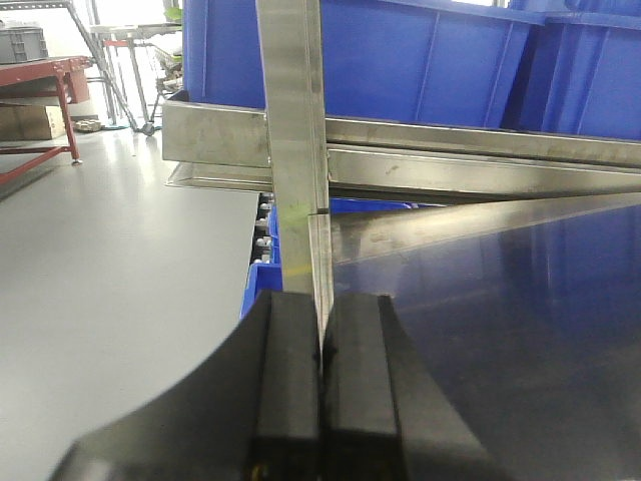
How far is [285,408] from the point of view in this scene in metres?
0.077

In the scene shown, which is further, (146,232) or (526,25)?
(146,232)

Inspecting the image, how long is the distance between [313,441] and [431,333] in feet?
0.934

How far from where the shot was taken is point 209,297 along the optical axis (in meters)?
1.721

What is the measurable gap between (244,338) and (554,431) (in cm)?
23.6

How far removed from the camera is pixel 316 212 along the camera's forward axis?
0.574m

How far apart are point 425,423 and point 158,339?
1561mm

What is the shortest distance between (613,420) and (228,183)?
455 millimetres

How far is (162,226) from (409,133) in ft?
6.319

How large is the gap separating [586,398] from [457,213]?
0.974 feet

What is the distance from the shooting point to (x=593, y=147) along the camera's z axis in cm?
62.4

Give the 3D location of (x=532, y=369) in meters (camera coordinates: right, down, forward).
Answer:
(0.136, 0.092, 0.306)

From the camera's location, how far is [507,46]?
65.6cm

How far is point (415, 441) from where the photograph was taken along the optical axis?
0.069 meters

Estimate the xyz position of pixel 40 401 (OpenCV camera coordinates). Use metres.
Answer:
(-0.707, 0.483, 1.320)

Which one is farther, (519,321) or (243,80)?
(243,80)

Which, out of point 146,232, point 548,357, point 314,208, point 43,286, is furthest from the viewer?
point 146,232

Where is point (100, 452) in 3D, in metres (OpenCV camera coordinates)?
(-0.025, 0.028, 0.059)

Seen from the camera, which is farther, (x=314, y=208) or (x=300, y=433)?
(x=314, y=208)

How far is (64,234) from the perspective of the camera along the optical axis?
229.0cm

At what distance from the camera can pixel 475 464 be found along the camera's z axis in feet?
0.212

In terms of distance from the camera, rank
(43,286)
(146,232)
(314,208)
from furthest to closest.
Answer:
(146,232) → (43,286) → (314,208)

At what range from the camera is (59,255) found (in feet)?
6.870
